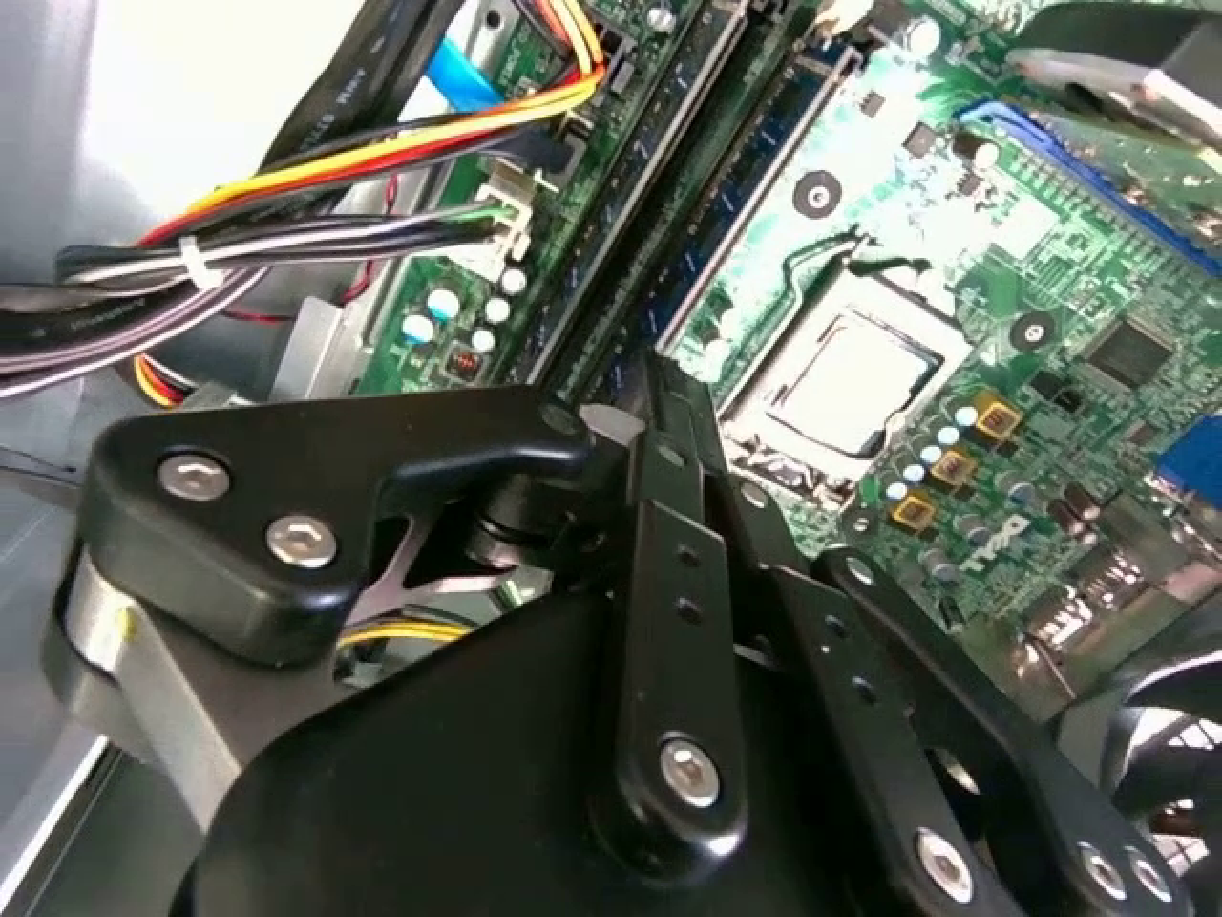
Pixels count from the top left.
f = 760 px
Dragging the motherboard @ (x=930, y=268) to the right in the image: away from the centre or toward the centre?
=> away from the centre
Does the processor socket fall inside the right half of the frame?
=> yes
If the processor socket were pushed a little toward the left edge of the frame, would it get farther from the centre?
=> no
